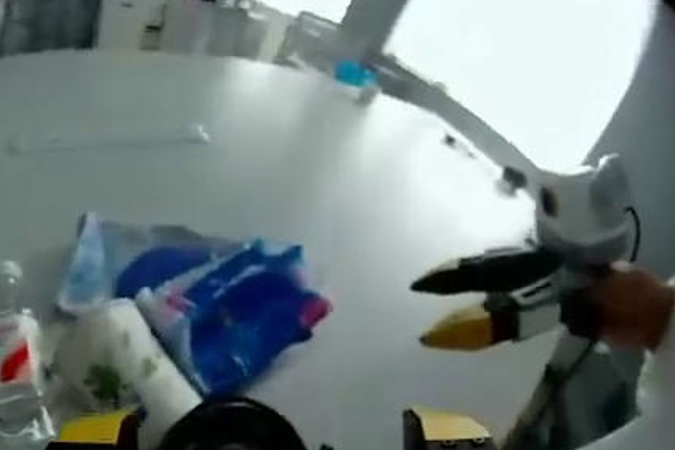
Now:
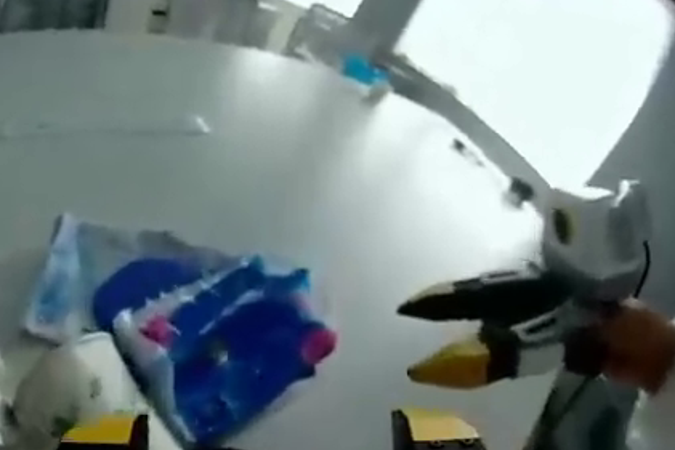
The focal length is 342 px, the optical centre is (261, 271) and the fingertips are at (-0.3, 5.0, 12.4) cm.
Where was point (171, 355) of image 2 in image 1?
[189, 317]
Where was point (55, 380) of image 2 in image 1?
[90, 339]
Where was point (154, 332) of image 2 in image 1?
[172, 303]
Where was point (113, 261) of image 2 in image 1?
[131, 251]
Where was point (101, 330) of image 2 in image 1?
[128, 298]
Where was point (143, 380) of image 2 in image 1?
[165, 341]
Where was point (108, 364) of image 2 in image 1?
[136, 324]
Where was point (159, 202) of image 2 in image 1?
[169, 201]
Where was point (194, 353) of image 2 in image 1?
[207, 318]
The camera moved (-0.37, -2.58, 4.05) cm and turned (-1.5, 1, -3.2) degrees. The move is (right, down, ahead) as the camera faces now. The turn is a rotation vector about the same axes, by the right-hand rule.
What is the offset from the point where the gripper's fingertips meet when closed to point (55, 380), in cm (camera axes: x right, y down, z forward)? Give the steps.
In image 1: (90, 339)
Lens distortion: too large to triangulate
Depth by eye ≈ 13.6 cm
Right of the camera ≈ -9.9 cm
Down from the camera ≈ 5.2 cm
Offset = (right, down, depth) - fingertips = (-9.9, 5.2, 13.6) - (-0.3, 5.0, 12.4) = (-9.6, 0.2, 1.2) cm
Between the fingers? no
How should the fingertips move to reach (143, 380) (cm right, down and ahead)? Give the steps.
In image 1: (165, 341)
Lens distortion: too large to triangulate
Depth by eye ≈ 18.2 cm
Right of the camera ≈ -6.8 cm
Down from the camera ≈ 6.3 cm
Offset = (right, down, depth) - fingertips = (-6.8, 6.3, 18.2) - (-0.3, 5.0, 12.4) = (-6.5, 1.3, 5.8) cm
Between the fingers? no
